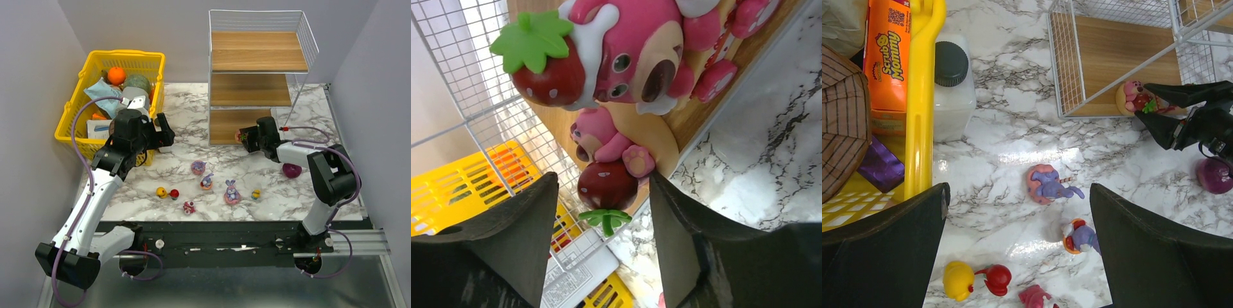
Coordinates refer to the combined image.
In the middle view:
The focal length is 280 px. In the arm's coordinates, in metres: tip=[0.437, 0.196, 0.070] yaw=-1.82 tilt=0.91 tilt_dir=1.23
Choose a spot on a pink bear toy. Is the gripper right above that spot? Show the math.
Pink bear toy: pixel (634, 50)
Where the gripper would land: (603, 179)
Offset right in the image ≈ 0.026 m
Offset up in the image ≈ 0.087 m
Image right, in the arm's axes = (cos(yaw), sin(yaw)) = (cos(-1.82), sin(-1.82)) = (-0.247, -0.969)
Image up, in the arm's axes = (-sin(yaw), cos(yaw)) = (0.969, -0.247)
Move = offset right × image right + offset up × image up = 0.026 × (-0.247, -0.969) + 0.087 × (0.969, -0.247) = (0.078, -0.047) m
New position = tip + move = (0.437, 0.196) + (0.078, -0.047) = (0.515, 0.149) m
Distance to move = √(0.078² + (-0.047)²) = 0.091 m
Lined up (within 0.02 m)? 0.091 ≥ 0.02, so no
